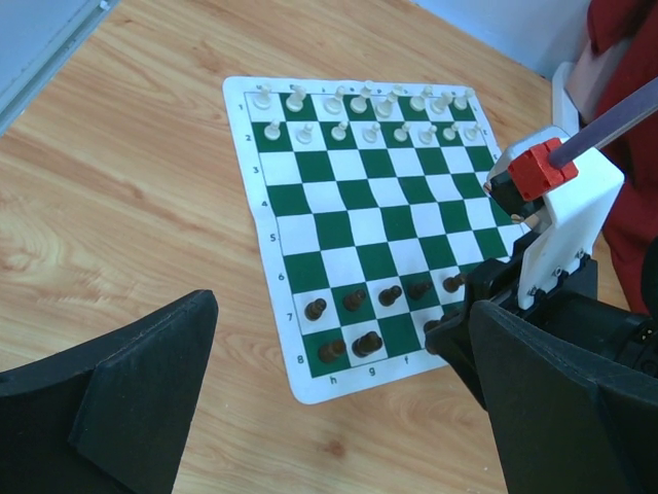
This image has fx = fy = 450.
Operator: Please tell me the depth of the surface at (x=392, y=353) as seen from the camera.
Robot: 40.2 centimetres, roughly.
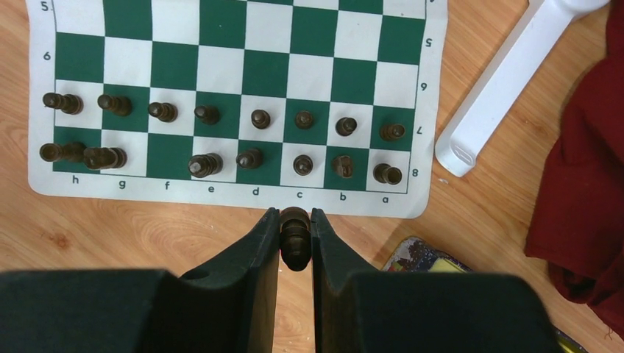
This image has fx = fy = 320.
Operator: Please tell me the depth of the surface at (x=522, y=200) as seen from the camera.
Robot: 28.7 centimetres, roughly.
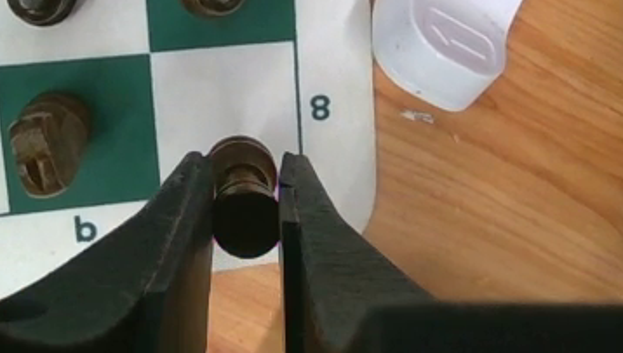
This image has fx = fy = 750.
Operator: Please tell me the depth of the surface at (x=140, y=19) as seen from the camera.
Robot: 17.7 centimetres, roughly.
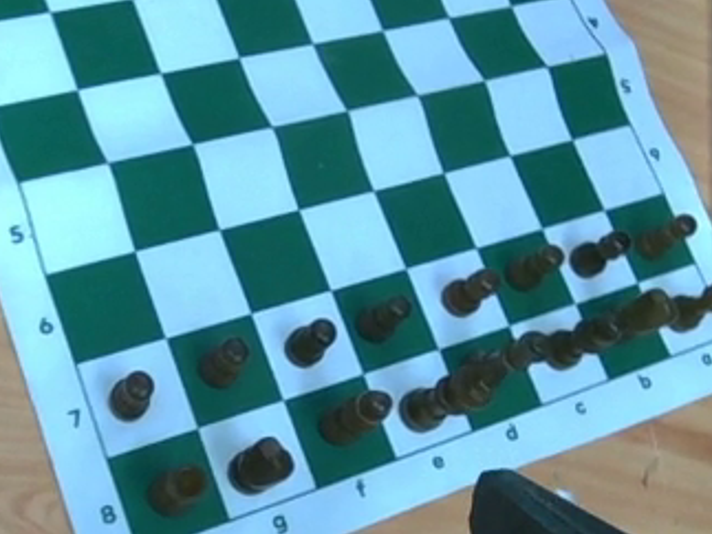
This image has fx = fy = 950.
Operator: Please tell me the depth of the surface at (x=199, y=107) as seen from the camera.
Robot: 40.2 centimetres, roughly.
